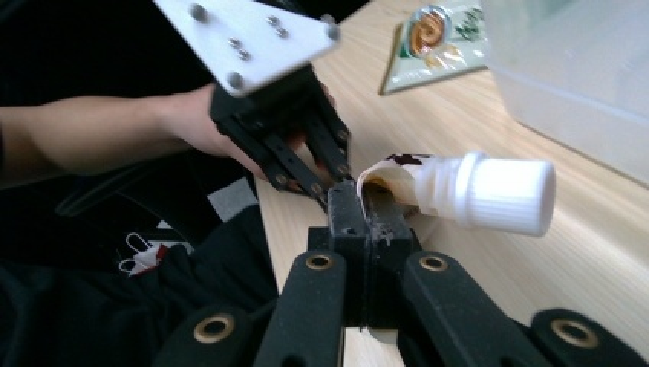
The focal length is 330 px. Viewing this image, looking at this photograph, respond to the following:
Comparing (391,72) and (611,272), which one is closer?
(611,272)

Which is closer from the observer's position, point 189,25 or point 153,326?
point 189,25

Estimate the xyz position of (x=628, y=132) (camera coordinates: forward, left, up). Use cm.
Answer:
(13.6, -12.5, 2.1)

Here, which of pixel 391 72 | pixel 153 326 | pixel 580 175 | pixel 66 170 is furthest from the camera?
pixel 66 170

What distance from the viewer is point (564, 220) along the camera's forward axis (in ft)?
0.546

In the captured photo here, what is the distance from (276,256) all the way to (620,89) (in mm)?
219

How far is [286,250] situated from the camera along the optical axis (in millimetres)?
253

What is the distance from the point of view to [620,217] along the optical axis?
15.5 centimetres

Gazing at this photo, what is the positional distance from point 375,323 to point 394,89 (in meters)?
0.275

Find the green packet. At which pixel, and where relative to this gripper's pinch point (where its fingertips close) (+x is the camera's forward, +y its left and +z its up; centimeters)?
(437, 38), offset (20.5, -9.9, 14.5)

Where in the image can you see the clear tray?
[580, 84]

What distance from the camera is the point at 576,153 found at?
185mm

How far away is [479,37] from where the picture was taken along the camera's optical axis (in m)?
0.296

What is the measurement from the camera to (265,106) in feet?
0.681

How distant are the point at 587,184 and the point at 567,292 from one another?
0.203 feet

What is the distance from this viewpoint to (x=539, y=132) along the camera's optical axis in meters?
0.202

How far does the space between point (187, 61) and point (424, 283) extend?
1.139 meters

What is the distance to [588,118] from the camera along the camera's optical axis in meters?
0.151

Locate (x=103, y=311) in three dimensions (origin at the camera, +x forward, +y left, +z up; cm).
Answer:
(28.7, 19.2, -11.1)
